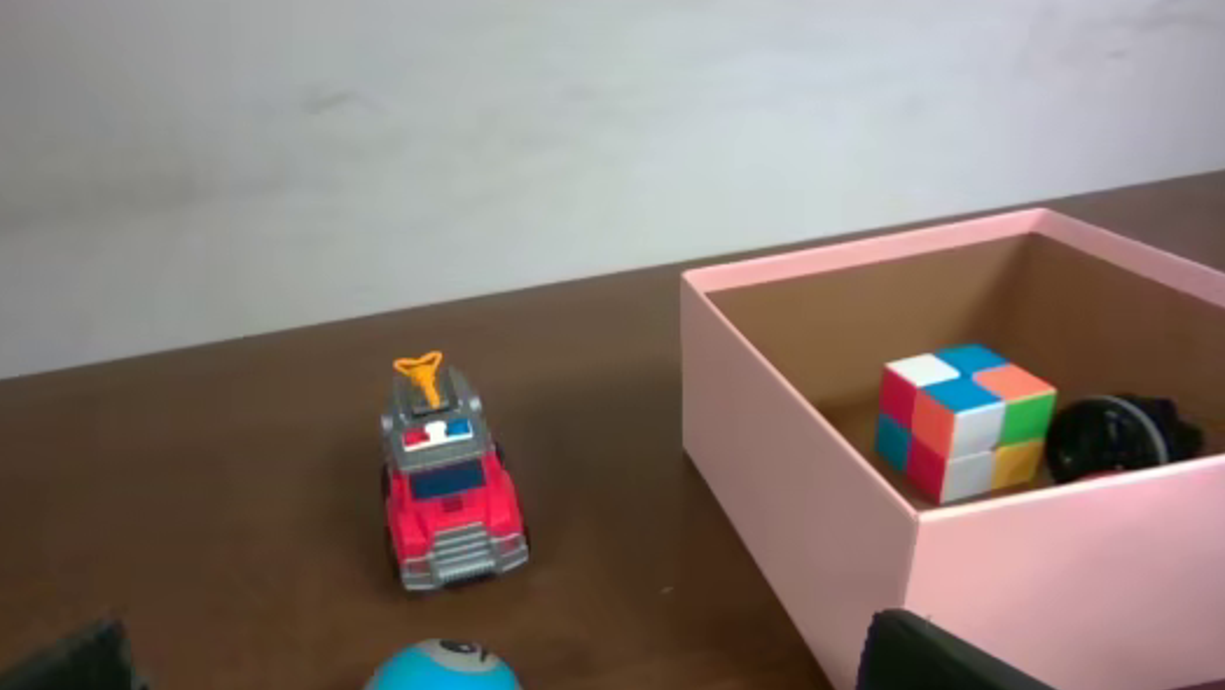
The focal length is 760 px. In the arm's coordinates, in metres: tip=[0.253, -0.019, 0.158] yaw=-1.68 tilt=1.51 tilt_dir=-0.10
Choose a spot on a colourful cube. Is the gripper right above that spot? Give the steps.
Colourful cube: pixel (964, 405)
Going straight down, the gripper lands: below the picture
Gap right in the picture: about 0.186 m
Gap up in the picture: about 0.217 m
Picture right, in the arm's axes = (cos(yaw), sin(yaw)) = (cos(-1.68), sin(-1.68)) = (-0.109, -0.994)
Picture up, in the arm's axes = (-sin(yaw), cos(yaw)) = (0.994, -0.109)
Move = gap right * picture right + gap up * picture up = 0.186 * (-0.109, -0.994) + 0.217 * (0.994, -0.109) = (0.195, -0.209) m
Target = tip + move = (0.253, -0.019) + (0.195, -0.209) = (0.448, -0.228) m
Distance to move = sqrt(0.195^2 + (-0.209)^2) = 0.286 m
Lined up (within 0.02 m)? 0.286 >= 0.02, so no
